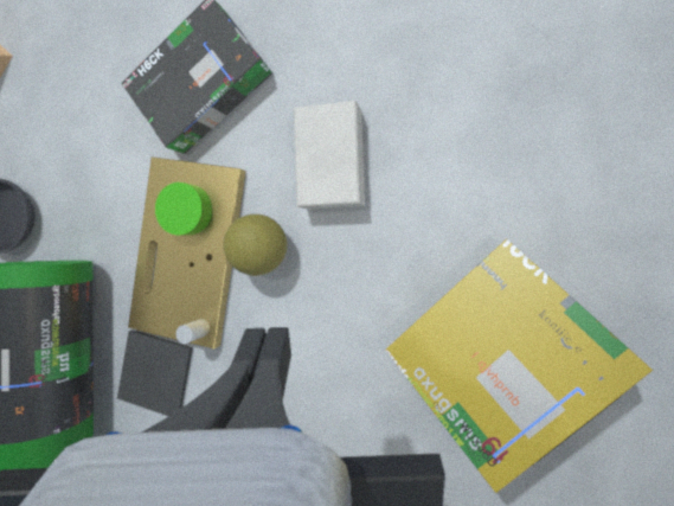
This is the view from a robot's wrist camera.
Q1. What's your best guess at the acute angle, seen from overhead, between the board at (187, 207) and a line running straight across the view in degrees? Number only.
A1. 81

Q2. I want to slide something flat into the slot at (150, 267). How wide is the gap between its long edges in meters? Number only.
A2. 0.008

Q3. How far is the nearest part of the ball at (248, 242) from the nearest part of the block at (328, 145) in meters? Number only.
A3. 0.018

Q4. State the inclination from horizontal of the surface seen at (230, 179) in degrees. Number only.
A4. 0

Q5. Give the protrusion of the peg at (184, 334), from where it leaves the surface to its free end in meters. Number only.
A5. 0.021

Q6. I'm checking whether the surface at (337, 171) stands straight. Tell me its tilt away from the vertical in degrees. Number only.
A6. 90

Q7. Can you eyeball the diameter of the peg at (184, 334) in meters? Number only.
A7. 0.013

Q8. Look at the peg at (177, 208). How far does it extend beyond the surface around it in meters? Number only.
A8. 0.013

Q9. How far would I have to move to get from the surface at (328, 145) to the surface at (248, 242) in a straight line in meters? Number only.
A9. 0.082

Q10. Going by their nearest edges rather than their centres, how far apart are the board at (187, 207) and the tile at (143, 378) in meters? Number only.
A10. 0.004

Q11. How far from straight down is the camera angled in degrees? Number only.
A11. 15

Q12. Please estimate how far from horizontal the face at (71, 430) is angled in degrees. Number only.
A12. 85

